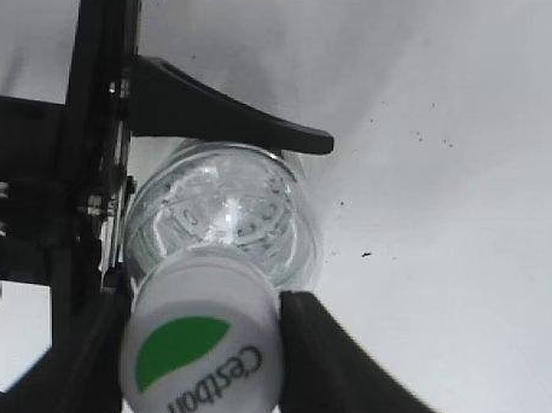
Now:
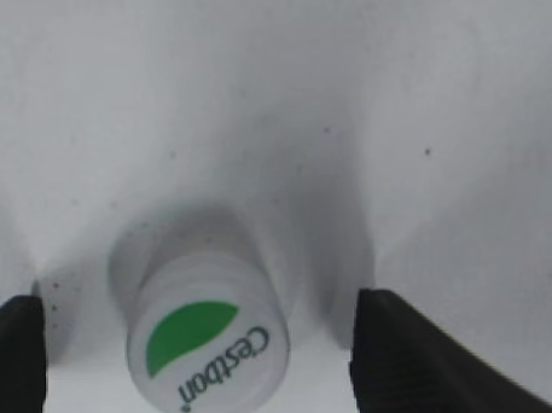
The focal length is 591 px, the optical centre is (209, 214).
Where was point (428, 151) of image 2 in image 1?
out of view
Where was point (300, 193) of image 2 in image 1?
out of view
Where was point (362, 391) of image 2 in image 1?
on the gripper
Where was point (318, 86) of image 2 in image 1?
out of view
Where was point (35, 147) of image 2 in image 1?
out of view
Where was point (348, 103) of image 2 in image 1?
out of view
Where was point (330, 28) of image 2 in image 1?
out of view
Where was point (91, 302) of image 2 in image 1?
out of view
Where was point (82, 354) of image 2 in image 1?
out of view
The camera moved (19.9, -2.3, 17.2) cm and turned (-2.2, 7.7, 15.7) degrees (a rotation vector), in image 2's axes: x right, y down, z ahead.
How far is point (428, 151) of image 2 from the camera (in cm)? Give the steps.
In image 1: out of view, so can't triangulate
Depth ≈ 10.9 cm
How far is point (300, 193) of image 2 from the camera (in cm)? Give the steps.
In image 1: out of view, so can't triangulate
Depth ≈ 11.1 cm
